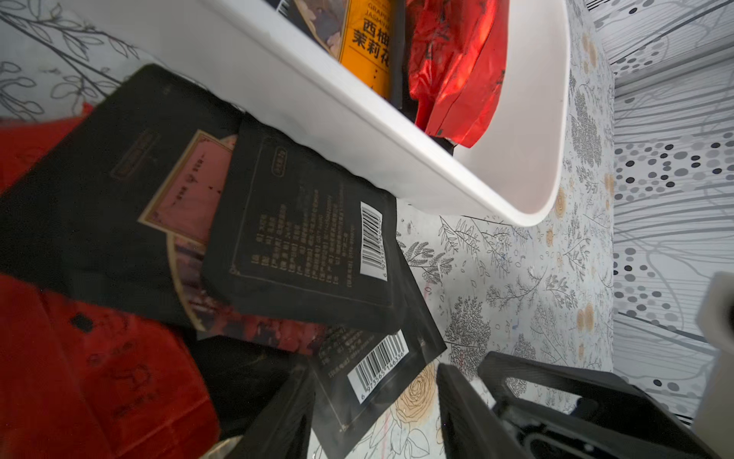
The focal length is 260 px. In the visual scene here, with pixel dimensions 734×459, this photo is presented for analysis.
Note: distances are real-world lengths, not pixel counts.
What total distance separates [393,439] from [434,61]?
0.599 feet

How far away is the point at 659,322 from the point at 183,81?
73.0 centimetres

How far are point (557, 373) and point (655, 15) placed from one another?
2.074 ft

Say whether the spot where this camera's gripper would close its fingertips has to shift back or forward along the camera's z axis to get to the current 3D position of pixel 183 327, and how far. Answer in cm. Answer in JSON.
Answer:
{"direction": "back", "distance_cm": 1.9}

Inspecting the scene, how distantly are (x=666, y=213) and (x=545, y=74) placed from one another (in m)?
0.550

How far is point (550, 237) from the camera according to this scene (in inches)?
11.93

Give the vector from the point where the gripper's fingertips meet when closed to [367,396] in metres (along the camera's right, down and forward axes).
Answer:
(-0.002, 0.022, 0.026)

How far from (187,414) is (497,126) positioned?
212mm

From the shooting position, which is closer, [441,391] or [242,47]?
[242,47]

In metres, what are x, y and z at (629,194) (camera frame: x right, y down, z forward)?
(0.531, -0.071, 0.530)

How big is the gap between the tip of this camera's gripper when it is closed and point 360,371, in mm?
28

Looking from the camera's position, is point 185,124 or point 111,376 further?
point 185,124

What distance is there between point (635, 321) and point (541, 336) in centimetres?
38.8

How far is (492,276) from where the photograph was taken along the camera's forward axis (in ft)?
0.731

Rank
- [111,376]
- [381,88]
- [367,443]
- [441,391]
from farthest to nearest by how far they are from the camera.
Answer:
[367,443] > [381,88] > [441,391] > [111,376]

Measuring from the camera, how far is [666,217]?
48.5 cm

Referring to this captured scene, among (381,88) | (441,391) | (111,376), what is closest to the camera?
(111,376)

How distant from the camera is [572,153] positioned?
1.170ft

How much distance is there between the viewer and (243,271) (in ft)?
0.262

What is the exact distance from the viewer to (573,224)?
13.79 inches

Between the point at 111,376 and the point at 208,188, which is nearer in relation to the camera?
the point at 111,376

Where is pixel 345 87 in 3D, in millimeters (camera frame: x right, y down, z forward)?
(-6, -32, 62)

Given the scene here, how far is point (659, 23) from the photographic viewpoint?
1.456 feet

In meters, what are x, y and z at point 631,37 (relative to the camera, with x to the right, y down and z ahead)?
(0.476, -0.331, 0.471)

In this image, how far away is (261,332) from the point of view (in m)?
0.083

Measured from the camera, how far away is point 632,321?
494mm

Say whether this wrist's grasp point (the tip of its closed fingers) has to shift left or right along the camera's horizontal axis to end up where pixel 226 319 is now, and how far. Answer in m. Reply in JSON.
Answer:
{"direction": "left", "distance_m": 0.043}
